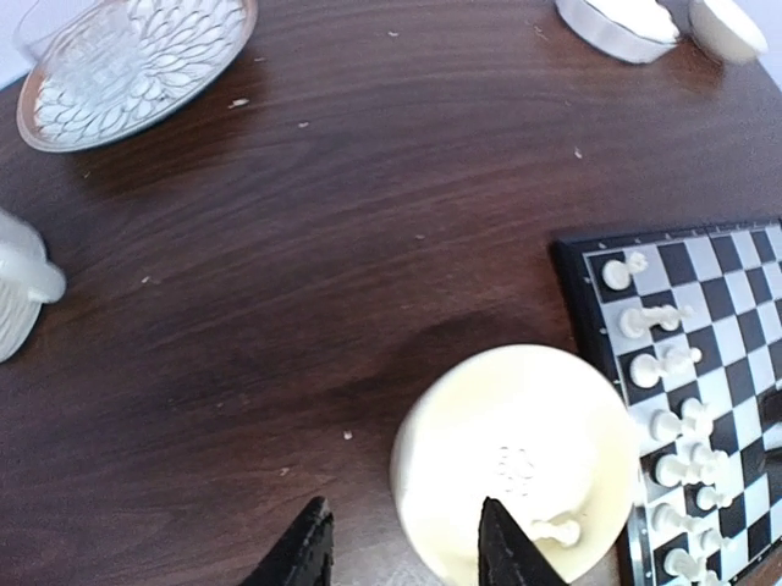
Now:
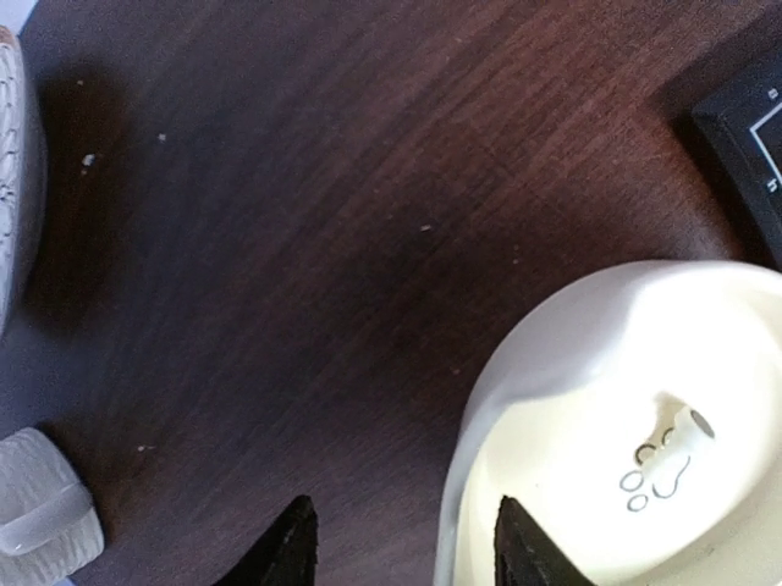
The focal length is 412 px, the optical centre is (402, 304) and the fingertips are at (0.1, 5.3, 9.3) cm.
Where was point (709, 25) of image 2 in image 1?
[587, 214]
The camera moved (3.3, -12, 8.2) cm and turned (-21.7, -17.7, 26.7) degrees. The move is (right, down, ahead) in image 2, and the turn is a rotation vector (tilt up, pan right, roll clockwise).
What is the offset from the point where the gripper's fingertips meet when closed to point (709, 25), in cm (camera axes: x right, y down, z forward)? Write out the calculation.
Same point in image 1: (587, 214)
Lens distortion: too large to triangulate
Depth by eye ≈ 8.7 cm
Right of the camera ≈ 10.0 cm
Down from the camera ≈ -9.2 cm
Offset = (right, down, depth) - fingertips = (10.0, -9.2, 8.7) - (0.1, 5.3, 9.3) = (9.9, -14.5, -0.6) cm
Between the fingers? no
